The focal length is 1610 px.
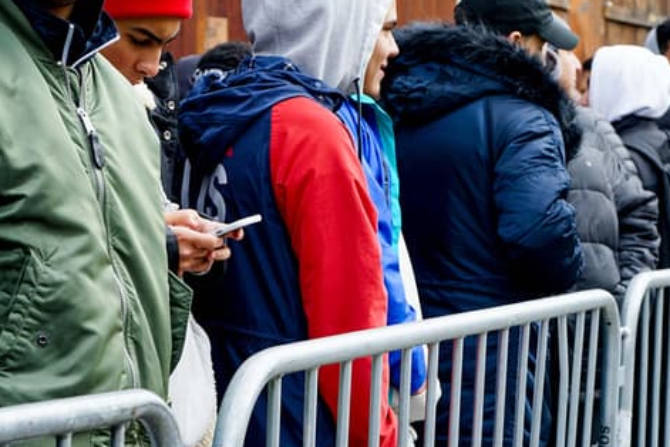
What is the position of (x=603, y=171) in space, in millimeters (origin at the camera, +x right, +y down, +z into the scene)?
(818, -158, 4878)

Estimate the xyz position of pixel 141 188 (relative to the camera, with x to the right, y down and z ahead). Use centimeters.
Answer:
(-35, -6, 296)

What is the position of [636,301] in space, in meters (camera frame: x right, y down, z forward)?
(0.83, 0.21, 4.40)

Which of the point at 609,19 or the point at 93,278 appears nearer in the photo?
the point at 93,278

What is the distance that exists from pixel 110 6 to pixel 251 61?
1.49 ft

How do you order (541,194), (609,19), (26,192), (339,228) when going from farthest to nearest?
1. (609,19)
2. (541,194)
3. (339,228)
4. (26,192)

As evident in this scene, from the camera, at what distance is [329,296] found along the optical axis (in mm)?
3320

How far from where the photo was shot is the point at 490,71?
440 cm

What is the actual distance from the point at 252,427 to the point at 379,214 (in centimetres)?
63

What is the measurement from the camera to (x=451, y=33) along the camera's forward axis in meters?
4.44

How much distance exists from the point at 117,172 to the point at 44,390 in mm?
436

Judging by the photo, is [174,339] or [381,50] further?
[381,50]

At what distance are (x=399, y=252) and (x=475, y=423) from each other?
18.6 inches

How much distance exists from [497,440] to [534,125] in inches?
41.2

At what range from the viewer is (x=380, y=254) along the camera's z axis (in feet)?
11.3

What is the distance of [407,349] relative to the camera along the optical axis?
3.24 meters

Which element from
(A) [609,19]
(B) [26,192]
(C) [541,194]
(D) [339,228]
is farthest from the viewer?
(A) [609,19]

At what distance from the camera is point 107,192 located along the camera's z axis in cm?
286

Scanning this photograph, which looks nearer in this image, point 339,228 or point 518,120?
point 339,228

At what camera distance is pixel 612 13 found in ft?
41.1

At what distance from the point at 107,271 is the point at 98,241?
0.06 metres

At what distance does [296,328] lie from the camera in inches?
135

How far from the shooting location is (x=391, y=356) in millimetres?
3398
